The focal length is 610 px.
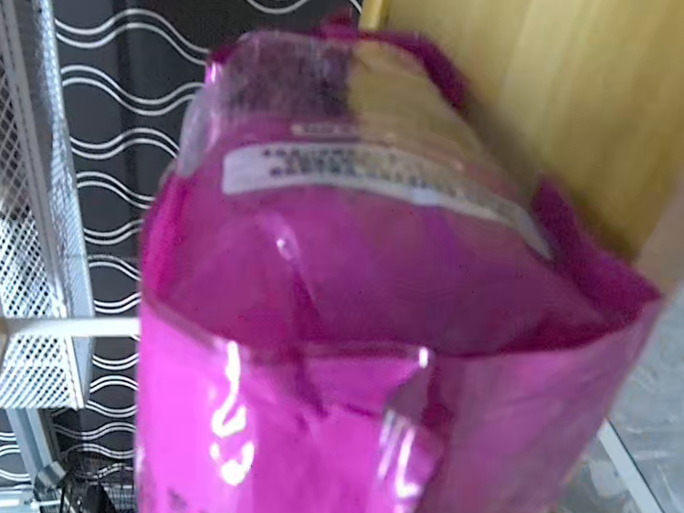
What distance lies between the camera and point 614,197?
0.349 ft

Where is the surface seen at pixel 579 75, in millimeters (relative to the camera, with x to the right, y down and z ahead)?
(44, -30, 118)

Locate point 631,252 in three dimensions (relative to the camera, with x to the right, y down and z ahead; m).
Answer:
(0.047, 0.000, 0.101)

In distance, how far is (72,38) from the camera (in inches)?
16.63

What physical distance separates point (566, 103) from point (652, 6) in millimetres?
23

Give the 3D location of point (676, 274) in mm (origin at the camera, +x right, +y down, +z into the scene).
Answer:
(56, 3, 103)

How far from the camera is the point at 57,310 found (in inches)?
14.47

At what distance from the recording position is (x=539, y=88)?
13.2 cm

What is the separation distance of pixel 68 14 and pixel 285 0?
13.8 centimetres

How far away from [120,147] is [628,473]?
404mm

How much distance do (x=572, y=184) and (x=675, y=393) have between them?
225 millimetres

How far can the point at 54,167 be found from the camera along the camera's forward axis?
1.137ft

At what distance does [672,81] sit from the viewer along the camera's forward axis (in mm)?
96

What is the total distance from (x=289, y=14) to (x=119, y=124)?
14.7 cm

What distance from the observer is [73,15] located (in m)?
0.414

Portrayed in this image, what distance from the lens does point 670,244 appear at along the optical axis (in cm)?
9.9

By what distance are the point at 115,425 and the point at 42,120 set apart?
0.478 metres

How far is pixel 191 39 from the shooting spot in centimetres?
43.1
